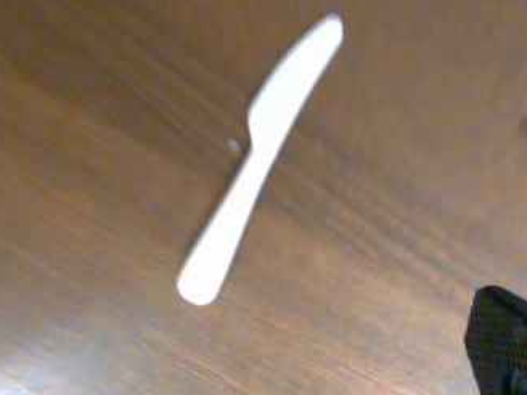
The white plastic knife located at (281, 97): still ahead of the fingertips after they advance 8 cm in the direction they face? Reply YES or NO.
YES.

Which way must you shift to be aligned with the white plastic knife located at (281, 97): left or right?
right

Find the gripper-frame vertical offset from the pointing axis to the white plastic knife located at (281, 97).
3.6 cm down.

